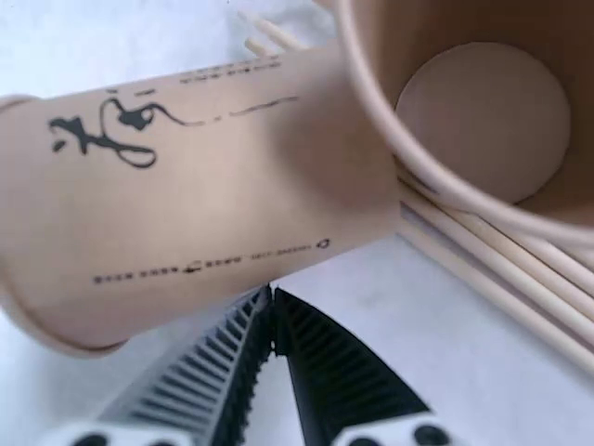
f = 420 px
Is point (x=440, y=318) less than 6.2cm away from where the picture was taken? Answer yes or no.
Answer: no
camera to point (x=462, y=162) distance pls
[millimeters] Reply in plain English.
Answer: From the lens, point (x=462, y=162) is about 133mm away.
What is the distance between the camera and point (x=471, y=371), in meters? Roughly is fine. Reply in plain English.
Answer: The camera is separated from point (x=471, y=371) by 0.13m.
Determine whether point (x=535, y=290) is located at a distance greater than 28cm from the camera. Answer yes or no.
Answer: no
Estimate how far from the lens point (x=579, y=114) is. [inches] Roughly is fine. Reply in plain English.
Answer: The distance from the camera to point (x=579, y=114) is 5in.
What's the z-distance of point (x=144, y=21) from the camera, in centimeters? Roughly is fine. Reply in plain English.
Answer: Along the camera's viewing axis, point (x=144, y=21) is 16cm out.
